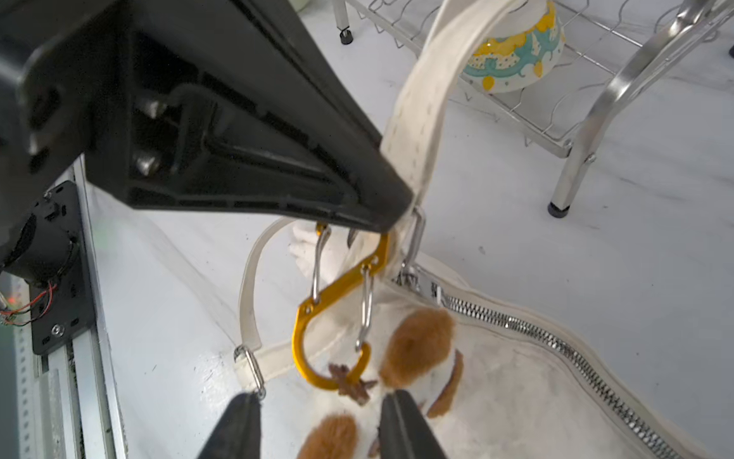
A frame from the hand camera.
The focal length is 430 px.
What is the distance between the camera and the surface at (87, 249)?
476mm.
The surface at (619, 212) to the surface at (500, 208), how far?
95mm.
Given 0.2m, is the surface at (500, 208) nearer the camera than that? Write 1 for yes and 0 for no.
0
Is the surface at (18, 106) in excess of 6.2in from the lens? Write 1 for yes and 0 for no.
0
